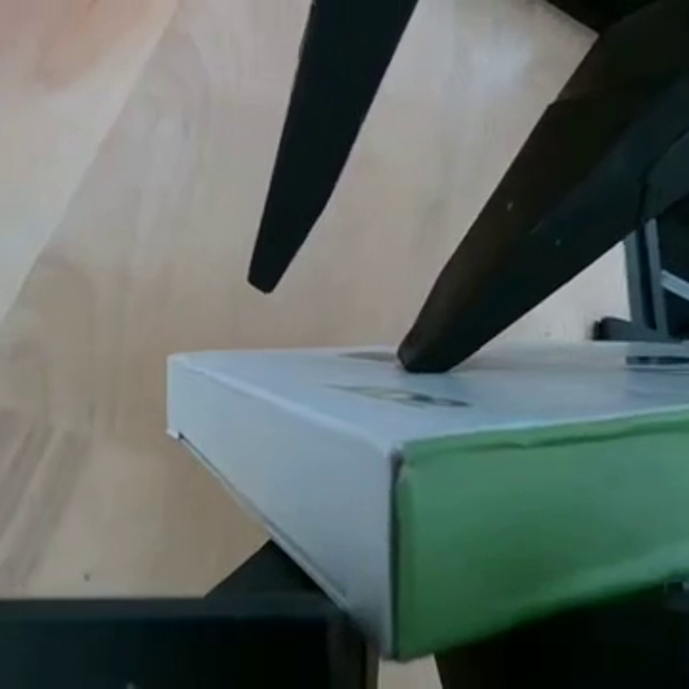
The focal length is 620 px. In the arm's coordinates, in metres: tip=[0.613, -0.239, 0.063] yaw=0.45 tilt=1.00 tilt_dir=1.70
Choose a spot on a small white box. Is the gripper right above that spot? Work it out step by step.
Small white box: at (577, 500)
Spot straight below the gripper: (281, 535)
Error right in the image ≈ -0.011 m (measured parallel to the ground, though from here the point appears right of the landing spot)
Error up in the image ≈ -0.026 m (measured parallel to the ground, though from here the point appears above the landing spot)
Image right, in the arm's axes = (cos(yaw), sin(yaw)) = (cos(0.45), sin(0.45)) = (0.900, 0.435)
Image up, in the arm's axes = (-sin(yaw), cos(yaw)) = (-0.435, 0.900)
Move = error right * image right + error up * image up = -0.011 * (0.900, 0.435) + (-0.026) * (-0.435, 0.900) = (0.001, -0.028) m
Target = tip + move = (0.613, -0.239) + (0.001, -0.028) = (0.614, -0.267) m
Length of the move = sqrt(0.001^2 + (-0.028)^2) = 0.028 m
Lined up (within 0.02 m)? 0.028 >= 0.02, so no
